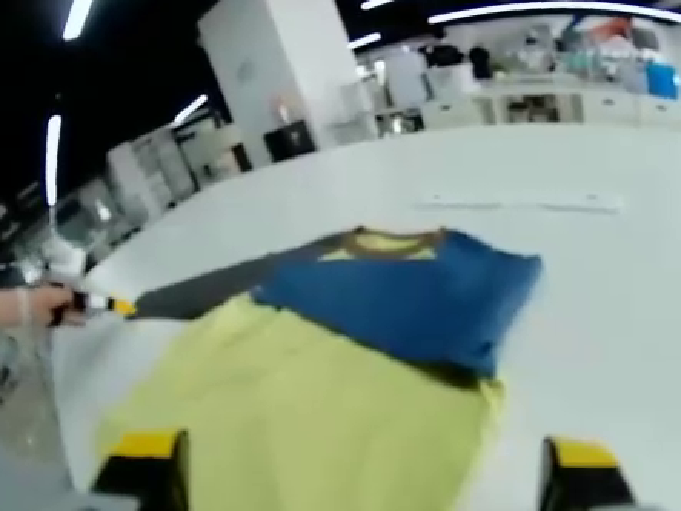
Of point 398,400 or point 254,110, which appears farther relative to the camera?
point 254,110

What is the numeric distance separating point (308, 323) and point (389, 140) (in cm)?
87.2

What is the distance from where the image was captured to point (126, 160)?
466.5cm

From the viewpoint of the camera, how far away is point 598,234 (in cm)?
27.1

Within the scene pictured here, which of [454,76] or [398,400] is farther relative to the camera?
[454,76]

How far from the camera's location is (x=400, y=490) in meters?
0.141

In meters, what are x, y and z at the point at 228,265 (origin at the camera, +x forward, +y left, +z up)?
(0.532, 0.193, -0.015)

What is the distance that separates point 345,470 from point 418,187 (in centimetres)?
47.8

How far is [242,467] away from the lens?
182 mm

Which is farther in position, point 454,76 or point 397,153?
point 454,76

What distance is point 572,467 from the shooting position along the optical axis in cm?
6.1

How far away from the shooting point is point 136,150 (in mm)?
4742

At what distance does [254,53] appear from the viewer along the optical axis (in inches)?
98.09

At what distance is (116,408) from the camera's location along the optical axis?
0.285 metres

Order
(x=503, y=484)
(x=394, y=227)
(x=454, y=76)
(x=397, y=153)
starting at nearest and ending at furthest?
(x=503, y=484) → (x=394, y=227) → (x=397, y=153) → (x=454, y=76)

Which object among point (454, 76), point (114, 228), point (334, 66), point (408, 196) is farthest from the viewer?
point (114, 228)

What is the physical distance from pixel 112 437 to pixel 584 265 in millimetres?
514

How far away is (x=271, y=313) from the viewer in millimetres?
340

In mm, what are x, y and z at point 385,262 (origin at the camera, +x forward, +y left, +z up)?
(350, -49, -7)

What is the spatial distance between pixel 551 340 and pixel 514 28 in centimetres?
670.4

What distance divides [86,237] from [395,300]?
582.3 cm

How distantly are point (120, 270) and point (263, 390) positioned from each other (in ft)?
3.123

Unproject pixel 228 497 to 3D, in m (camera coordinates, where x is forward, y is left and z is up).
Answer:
(0.162, 0.079, -0.159)
